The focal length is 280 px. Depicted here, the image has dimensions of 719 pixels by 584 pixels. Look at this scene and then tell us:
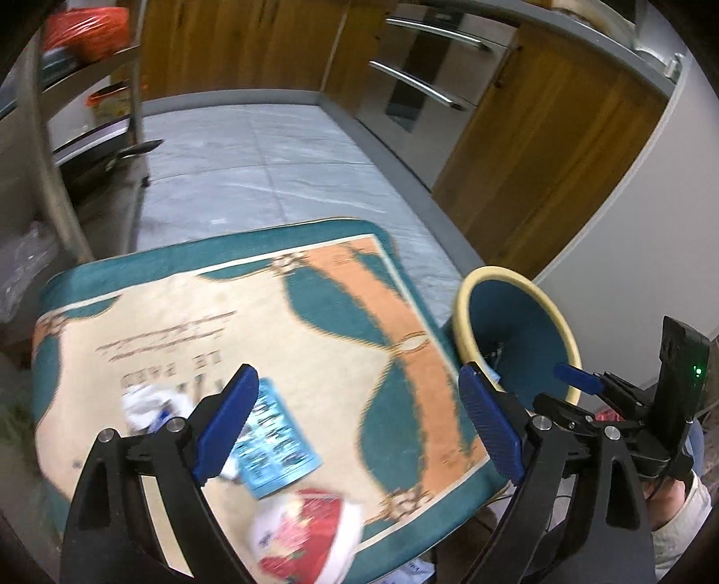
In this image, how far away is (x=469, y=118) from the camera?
0.584 m

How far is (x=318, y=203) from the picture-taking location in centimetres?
77.9

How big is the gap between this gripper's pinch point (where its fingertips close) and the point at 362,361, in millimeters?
152

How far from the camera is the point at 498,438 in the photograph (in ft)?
0.241

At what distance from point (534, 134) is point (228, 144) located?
1.005 m

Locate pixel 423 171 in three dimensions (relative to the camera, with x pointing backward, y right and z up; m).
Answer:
(-0.797, 0.211, 0.388)

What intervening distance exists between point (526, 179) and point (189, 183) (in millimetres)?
922

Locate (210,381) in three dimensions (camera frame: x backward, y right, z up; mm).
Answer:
(-222, -134, -80)

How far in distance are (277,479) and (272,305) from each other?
17.5 centimetres

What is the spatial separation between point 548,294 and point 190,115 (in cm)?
156.3

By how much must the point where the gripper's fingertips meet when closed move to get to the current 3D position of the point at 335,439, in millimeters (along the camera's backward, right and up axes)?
(-94, -18, -95)

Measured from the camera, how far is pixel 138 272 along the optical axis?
249 millimetres

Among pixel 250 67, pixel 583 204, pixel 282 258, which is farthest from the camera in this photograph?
pixel 250 67

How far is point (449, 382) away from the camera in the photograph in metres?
0.286

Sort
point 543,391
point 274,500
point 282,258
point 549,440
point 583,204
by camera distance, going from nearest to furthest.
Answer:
point 549,440
point 274,500
point 282,258
point 543,391
point 583,204

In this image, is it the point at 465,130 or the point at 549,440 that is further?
the point at 465,130

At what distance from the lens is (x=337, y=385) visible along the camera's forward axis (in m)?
0.257

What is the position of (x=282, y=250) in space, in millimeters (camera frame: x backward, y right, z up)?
(-330, -91, 54)

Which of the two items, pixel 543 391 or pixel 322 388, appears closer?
pixel 322 388

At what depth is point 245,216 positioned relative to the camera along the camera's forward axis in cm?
66.9

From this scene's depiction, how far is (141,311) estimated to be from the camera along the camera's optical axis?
23.0 centimetres

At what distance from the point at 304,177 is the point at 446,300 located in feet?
1.934

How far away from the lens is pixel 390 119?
2.836ft

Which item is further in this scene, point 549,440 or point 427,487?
point 427,487

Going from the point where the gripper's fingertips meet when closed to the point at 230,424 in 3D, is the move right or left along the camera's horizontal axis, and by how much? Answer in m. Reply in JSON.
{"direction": "left", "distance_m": 0.044}

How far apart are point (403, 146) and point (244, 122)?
73.9cm

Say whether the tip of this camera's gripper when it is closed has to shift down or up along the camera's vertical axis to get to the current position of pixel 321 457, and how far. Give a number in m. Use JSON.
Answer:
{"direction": "down", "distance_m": 0.107}
